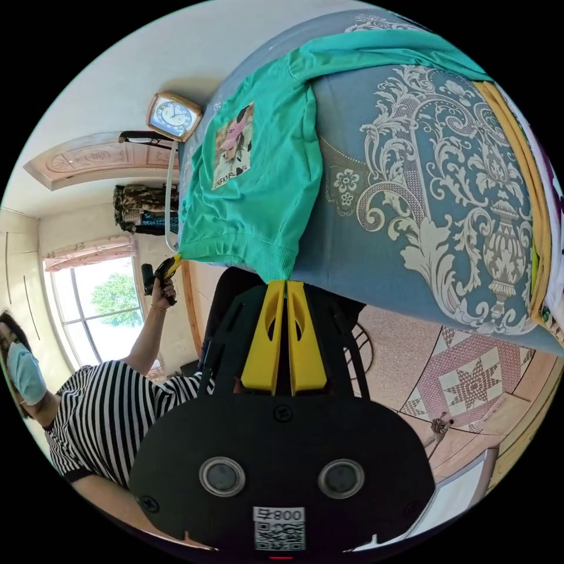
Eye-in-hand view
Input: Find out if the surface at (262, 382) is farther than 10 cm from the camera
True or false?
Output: False
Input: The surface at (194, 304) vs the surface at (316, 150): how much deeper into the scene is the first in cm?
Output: Around 303.3 cm deeper.
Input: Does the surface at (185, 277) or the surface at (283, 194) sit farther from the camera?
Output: The surface at (185, 277) is the more distant one.
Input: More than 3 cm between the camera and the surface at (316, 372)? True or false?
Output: True
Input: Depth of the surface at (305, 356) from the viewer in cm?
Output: About 6.9 cm.
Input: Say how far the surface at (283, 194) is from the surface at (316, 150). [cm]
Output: It's about 11.0 cm.
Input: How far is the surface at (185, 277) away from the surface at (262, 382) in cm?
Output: I'd say 363.7 cm.
